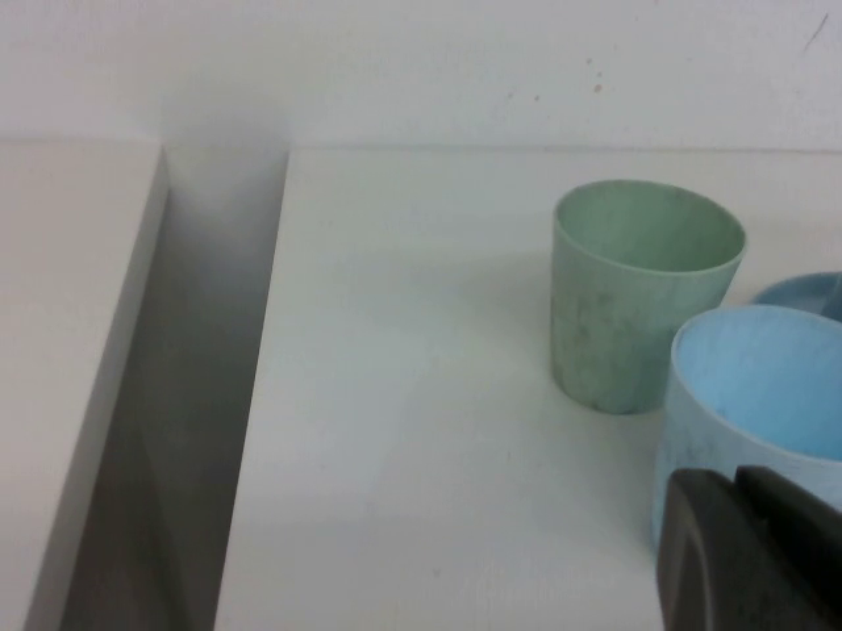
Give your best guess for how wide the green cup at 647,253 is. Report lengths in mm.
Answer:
69 millimeters
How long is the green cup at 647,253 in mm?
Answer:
106 millimeters
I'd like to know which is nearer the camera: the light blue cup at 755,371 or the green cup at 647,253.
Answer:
The light blue cup
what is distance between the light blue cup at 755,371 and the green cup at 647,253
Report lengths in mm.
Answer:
95 millimeters
